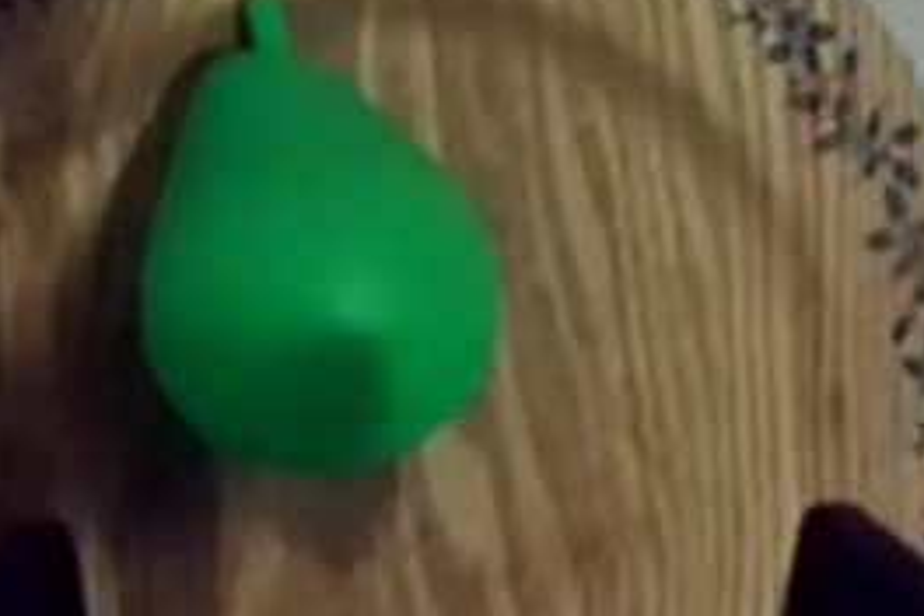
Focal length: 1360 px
Not the length, the width: how wide is the pear at [316, 264]?
(A) 11 centimeters
(B) 7 centimeters
(B) 7 centimeters
the depth at the board at [701, 334]?
(A) 15 centimeters
(B) 32 centimeters
(B) 32 centimeters
Please compute the straight-line distance between the board at [701, 334] and the pear at [316, 264].
(A) 6 centimeters
(B) 12 centimeters
(C) 3 centimeters
(B) 12 centimeters
